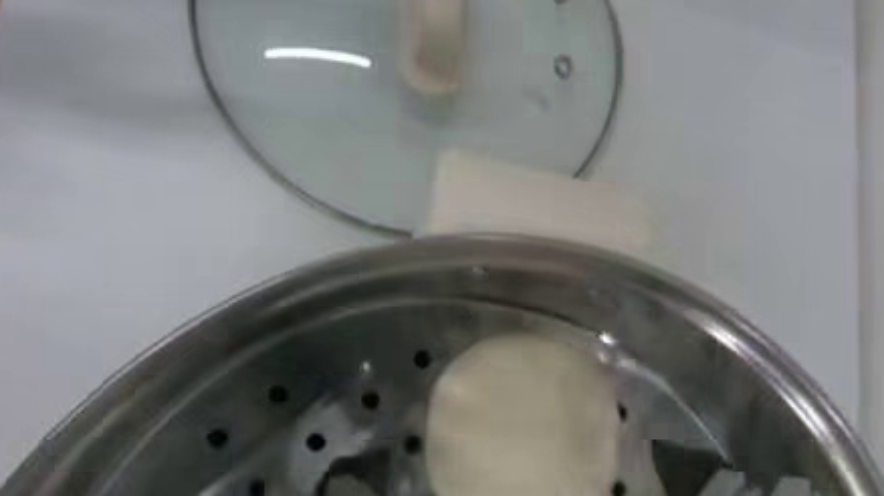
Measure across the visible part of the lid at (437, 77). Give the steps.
Physical span ≈ 27.4 cm
Opposite edges: (206, 77), (618, 77)
Apparent span = 618 - 206 = 412 px
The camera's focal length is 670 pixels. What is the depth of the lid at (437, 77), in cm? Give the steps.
Distance = focal length * physical span / apparent span = 670 * 27.4 / 412 = 44.6 cm
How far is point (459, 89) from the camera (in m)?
0.443
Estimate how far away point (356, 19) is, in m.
0.432
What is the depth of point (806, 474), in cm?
24.1
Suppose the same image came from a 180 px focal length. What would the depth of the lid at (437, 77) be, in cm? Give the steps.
Distance = focal length * physical span / apparent span = 180 * 27.4 / 412 = 12.0 cm
